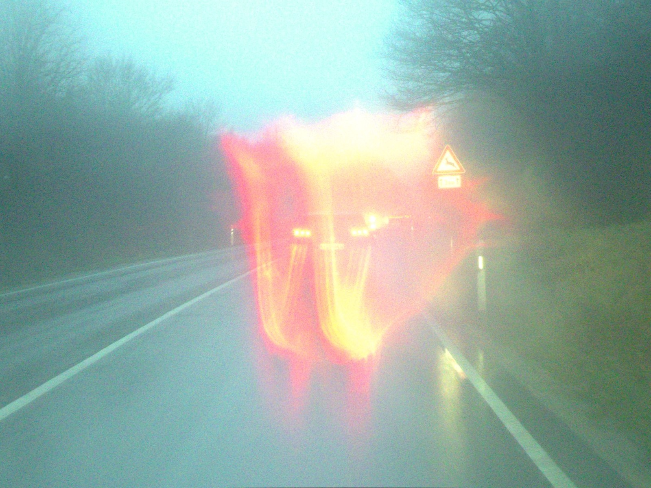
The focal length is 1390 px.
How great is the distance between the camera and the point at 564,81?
1377 inches

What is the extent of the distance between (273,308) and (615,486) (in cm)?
1863

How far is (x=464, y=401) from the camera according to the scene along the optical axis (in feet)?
116

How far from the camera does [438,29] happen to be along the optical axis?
3504cm

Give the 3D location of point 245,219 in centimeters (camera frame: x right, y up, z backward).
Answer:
(-407, 124, -7127)

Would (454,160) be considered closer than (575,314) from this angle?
No

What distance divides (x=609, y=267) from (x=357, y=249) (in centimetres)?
561

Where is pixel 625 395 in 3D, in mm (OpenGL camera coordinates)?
(2465, -1239, -11457)

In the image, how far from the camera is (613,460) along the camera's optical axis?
29.1ft

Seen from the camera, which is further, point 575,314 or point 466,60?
point 466,60

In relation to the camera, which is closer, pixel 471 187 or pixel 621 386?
pixel 621 386

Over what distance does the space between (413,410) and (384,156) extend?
644 cm

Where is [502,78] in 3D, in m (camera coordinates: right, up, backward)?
(4.46, 4.14, -35.05)

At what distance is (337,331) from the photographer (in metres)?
26.2

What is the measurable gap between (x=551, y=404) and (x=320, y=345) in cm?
1459

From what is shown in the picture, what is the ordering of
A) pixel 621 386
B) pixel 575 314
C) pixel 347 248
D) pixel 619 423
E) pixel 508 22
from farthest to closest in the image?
pixel 508 22, pixel 347 248, pixel 575 314, pixel 621 386, pixel 619 423

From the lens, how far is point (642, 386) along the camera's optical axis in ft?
39.2

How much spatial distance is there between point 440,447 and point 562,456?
27.0 m

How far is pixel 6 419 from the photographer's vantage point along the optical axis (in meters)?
10.2

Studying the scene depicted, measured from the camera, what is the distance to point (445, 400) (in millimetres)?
35391

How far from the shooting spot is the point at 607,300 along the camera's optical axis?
61.0ft

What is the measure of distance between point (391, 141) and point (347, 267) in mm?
9974

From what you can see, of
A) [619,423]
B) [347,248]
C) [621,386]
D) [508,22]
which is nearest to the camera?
[619,423]
